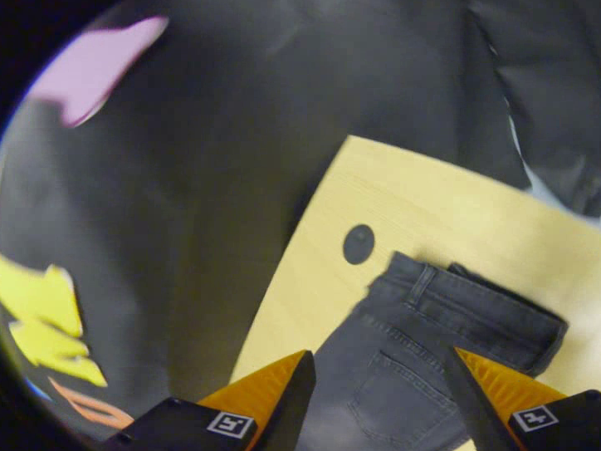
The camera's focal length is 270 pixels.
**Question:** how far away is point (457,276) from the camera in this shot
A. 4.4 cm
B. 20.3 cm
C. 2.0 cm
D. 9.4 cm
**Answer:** B

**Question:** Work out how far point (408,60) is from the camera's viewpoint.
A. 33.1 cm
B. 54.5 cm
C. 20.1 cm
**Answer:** A

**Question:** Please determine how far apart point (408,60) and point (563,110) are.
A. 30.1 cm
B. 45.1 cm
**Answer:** B

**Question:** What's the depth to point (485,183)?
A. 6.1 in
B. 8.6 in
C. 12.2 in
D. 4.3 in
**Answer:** B

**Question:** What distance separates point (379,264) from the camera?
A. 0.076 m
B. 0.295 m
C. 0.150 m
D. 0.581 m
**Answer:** B

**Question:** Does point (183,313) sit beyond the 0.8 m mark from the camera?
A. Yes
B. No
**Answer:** B

